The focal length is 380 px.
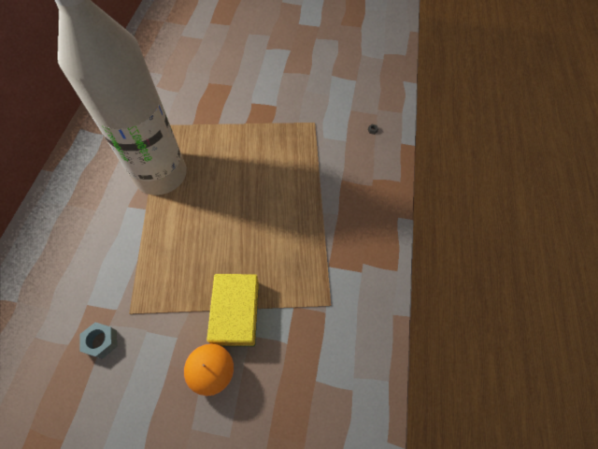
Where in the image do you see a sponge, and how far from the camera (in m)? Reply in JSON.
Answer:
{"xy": [234, 311], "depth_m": 0.499}

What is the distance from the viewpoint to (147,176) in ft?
1.874

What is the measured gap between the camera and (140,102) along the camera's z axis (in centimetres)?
46.4

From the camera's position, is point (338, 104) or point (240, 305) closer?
point (240, 305)

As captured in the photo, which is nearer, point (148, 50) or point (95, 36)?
point (95, 36)

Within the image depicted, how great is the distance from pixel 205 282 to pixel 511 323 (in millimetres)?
1131

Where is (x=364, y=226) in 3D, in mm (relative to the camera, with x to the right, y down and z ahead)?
(104, 4, 602)

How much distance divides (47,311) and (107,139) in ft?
0.824

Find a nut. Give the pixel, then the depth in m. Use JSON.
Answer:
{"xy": [91, 336], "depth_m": 0.503}

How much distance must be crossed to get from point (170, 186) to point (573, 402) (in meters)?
1.317

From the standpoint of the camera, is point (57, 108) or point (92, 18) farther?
point (57, 108)

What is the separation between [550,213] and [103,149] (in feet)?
5.054

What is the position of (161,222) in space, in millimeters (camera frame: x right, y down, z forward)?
(-215, -4, 594)

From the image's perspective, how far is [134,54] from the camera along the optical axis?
0.428 metres

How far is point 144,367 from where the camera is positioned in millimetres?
497

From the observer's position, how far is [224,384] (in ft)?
1.500

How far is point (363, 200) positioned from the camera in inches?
24.61

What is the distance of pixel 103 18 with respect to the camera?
39.7 cm

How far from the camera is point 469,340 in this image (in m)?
1.237
